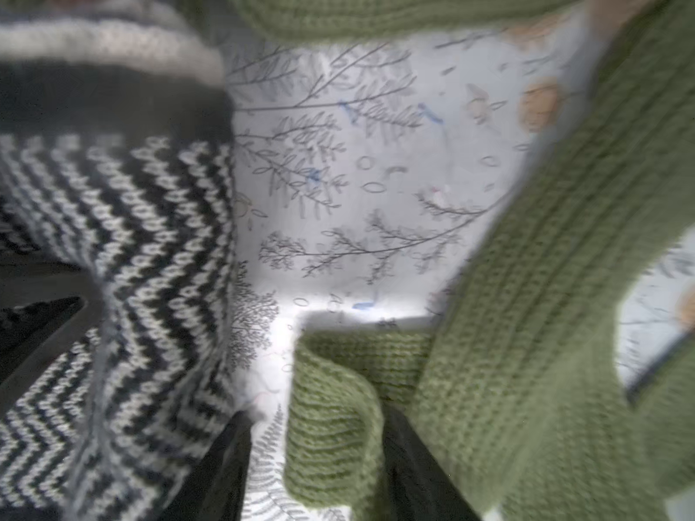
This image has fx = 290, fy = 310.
farther item, the surface at (159, 230) vs the surface at (539, 431):
the surface at (539, 431)
the surface at (588, 352) depth estimate:
6.7 in
depth reading for the surface at (21, 197):
2.8 in
sensor-to-surface at (636, 124) distance:
5.0 in
3D distance between the surface at (346, 378) and the surface at (451, 121):
4.7 in
the surface at (346, 378) camera range:
5.1 in
